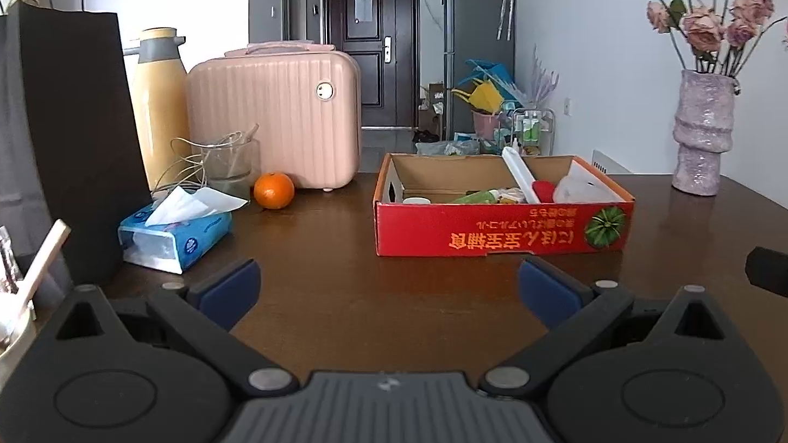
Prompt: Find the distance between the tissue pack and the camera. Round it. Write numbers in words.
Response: Forty-one centimetres

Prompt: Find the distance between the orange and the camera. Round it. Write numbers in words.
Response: Sixty-one centimetres

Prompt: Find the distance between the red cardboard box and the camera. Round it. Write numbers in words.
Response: Forty-six centimetres

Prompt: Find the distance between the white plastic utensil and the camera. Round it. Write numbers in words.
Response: Fifty-nine centimetres

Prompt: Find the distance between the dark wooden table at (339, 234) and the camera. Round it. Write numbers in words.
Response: Fifty-four centimetres

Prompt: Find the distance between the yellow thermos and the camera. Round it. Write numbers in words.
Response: Sixty-six centimetres

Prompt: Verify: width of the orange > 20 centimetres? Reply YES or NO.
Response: NO

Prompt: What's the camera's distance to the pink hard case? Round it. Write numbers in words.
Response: Sixty-five centimetres

